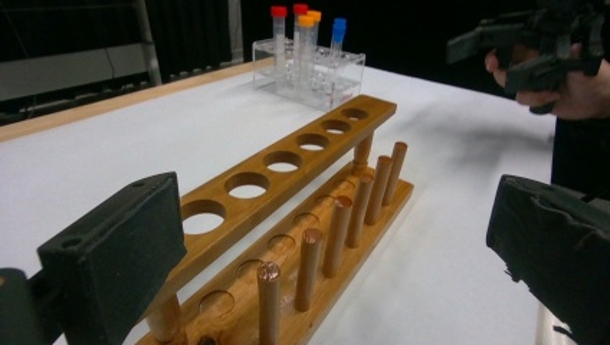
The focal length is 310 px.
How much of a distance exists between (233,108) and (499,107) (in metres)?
0.429

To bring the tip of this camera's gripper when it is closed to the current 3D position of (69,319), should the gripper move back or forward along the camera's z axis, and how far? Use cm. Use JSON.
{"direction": "back", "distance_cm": 5.8}

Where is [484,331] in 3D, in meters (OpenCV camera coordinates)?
(0.110, 0.097, 0.190)

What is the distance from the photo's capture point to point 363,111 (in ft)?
0.809

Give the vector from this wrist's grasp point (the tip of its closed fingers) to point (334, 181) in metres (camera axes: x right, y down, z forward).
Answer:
(0.017, 0.000, 0.167)

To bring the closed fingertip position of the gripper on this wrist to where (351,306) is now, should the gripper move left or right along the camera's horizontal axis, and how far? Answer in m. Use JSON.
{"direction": "right", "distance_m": 0.020}

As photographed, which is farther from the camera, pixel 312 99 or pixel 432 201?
pixel 312 99

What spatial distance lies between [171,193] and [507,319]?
21.8cm

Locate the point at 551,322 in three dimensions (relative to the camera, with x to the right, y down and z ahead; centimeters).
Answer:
(15.5, 9.4, 19.5)

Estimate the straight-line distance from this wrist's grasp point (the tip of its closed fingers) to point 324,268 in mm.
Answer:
96

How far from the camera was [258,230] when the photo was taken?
9.95 inches

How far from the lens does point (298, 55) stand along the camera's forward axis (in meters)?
0.451

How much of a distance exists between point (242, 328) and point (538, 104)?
0.402 m

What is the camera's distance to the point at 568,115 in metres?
0.383

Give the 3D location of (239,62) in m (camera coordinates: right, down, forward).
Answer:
(-0.619, -1.044, 2.942)

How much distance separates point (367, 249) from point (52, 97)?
2303mm

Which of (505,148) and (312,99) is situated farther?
(312,99)

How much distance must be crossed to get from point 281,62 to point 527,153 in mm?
352

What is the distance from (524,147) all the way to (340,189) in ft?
0.924

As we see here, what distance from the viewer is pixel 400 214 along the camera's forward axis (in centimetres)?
27.7

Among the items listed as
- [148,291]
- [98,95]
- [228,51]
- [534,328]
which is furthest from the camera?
[228,51]

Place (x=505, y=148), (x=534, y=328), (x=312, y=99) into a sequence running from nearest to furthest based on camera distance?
(x=534, y=328), (x=505, y=148), (x=312, y=99)

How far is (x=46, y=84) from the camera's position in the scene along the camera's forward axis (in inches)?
57.39

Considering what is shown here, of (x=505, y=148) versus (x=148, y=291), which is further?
(x=505, y=148)

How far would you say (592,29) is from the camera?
286 mm

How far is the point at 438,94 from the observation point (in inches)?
21.61

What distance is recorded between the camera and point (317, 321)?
0.177 m
